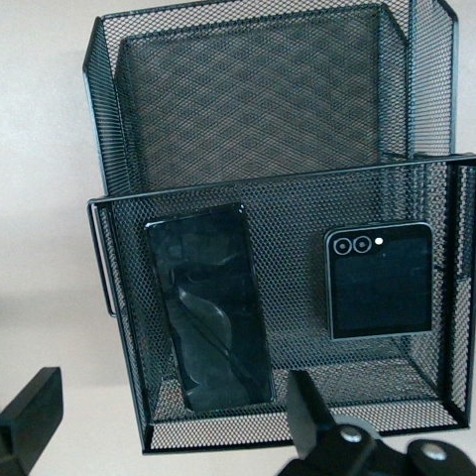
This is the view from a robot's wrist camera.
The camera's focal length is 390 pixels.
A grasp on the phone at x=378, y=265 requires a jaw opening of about 7.1 cm.
